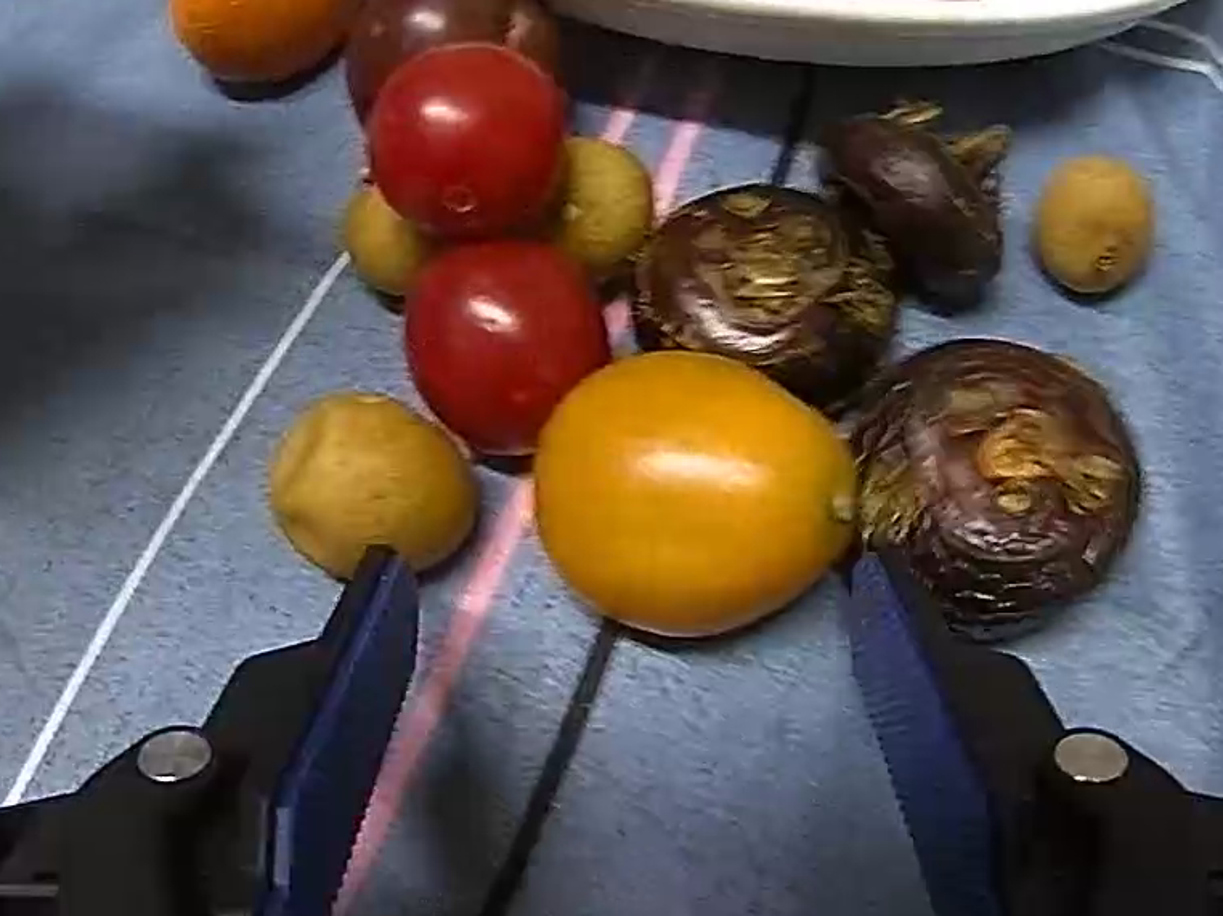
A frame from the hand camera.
Measuring horizontal pixel position from the image's left edge, is the small yellow fruit @ <689, 486> nearer to that edge than the yellow-green fruit @ <1098, 218>? Answer: yes
With scissors working down from the picture's top, which of the yellow-green fruit @ <1098, 218> or the small yellow fruit @ <689, 486> do they reach first? Answer: the yellow-green fruit
If a robot that mixes up left and right were told to grab the one on the right in this view, which of the yellow-green fruit @ <1098, 218> or the small yellow fruit @ <689, 486> would it grab? Answer: the small yellow fruit
If you slide a card upward over the picture from the bottom, which of the yellow-green fruit @ <1098, 218> or the small yellow fruit @ <689, 486> disappears later? Answer: the yellow-green fruit
